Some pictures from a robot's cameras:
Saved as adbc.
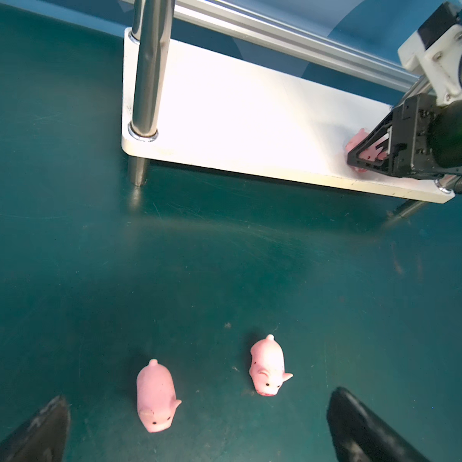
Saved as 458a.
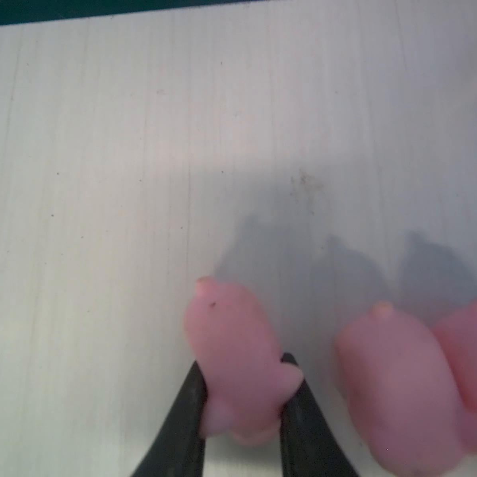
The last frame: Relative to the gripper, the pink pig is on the right.
